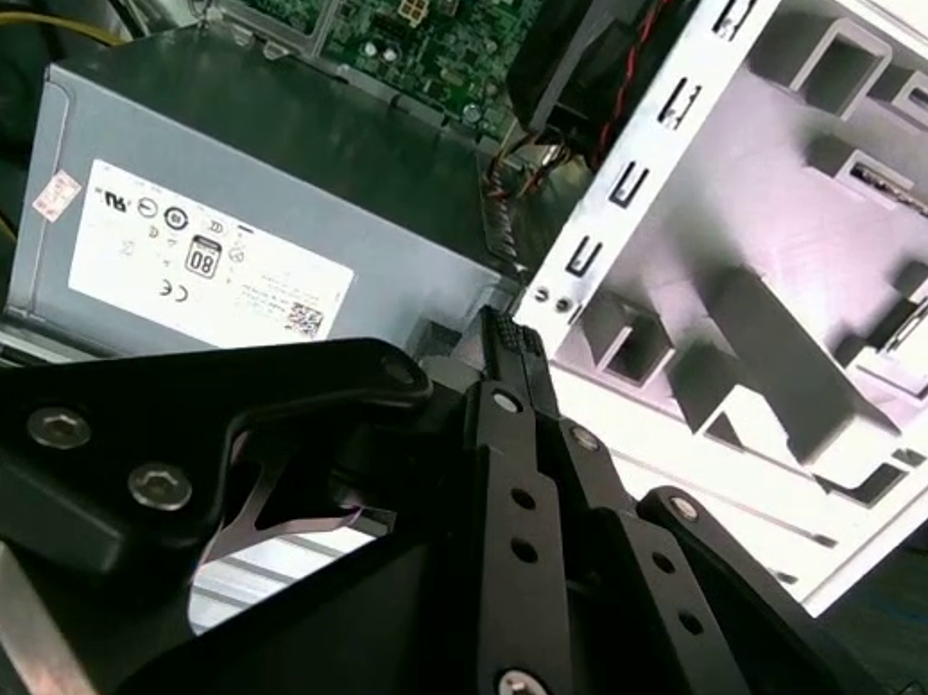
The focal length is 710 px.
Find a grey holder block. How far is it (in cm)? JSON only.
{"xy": [828, 61], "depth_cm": 29.9}
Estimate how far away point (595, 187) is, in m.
0.181
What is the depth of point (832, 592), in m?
0.508
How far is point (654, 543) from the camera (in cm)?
9.8
